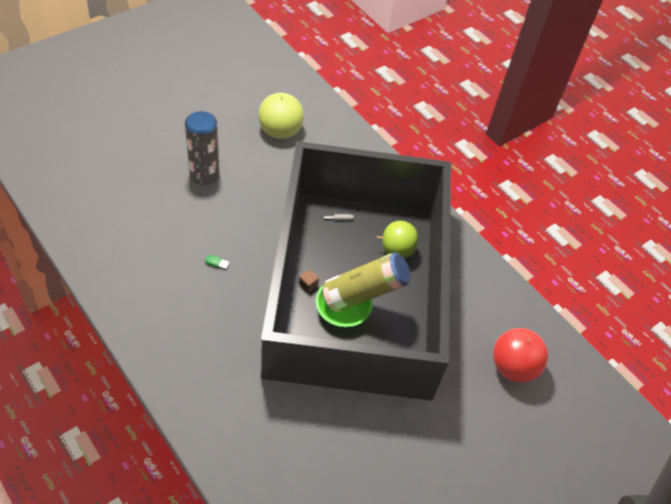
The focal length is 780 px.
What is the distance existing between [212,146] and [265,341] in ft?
1.29

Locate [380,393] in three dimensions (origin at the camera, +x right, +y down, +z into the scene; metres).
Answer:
(0.068, 0.212, 1.172)

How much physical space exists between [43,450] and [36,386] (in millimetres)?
179

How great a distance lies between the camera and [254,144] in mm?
1452

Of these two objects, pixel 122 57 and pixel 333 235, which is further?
pixel 122 57

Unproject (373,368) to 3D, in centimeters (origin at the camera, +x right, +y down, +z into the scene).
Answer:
(5.5, 16.5, 111.2)

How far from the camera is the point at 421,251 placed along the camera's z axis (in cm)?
133.6

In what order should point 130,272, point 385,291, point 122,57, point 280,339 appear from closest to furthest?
point 280,339 → point 385,291 → point 130,272 → point 122,57

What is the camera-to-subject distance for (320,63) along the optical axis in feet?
9.40

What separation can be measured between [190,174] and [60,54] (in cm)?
42.0

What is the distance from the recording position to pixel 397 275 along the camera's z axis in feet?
3.79

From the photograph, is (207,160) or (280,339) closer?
(280,339)

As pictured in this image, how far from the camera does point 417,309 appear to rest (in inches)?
49.85

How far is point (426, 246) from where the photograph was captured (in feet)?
4.41

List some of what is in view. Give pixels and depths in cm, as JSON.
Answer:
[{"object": "can", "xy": [203, 147], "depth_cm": 130.3}, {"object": "cube", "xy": [309, 280], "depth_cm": 125.3}]

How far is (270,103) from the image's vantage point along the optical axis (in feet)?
4.64

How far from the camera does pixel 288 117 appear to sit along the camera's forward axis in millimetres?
1410

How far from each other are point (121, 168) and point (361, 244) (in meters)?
0.45
